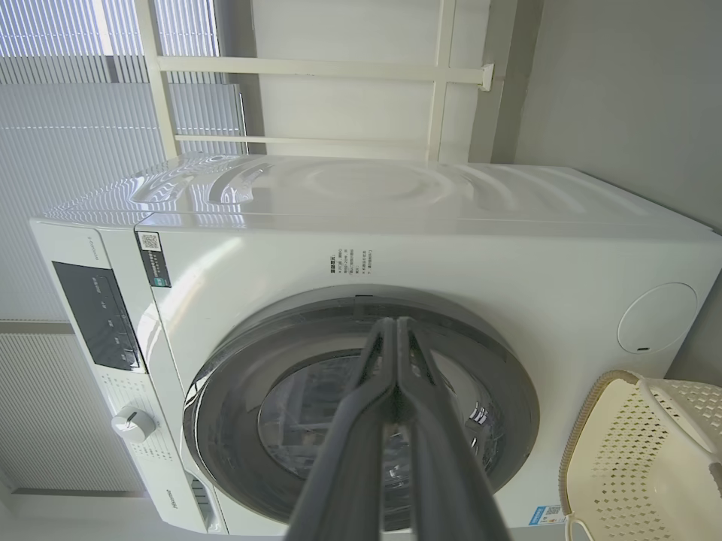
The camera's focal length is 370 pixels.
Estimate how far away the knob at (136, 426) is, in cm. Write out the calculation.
True size ≈ 5.0 cm
Edge pixels: (121, 409), (146, 437)
Size in the image = √((146 - 121)² + (437 - 409)²) = 38 px
Depth = focal length × true size / size in the image = 370 × 5.0 / 38 = 48.7 cm
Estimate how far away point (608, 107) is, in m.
0.677
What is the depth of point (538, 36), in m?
0.938
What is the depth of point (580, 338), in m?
0.434
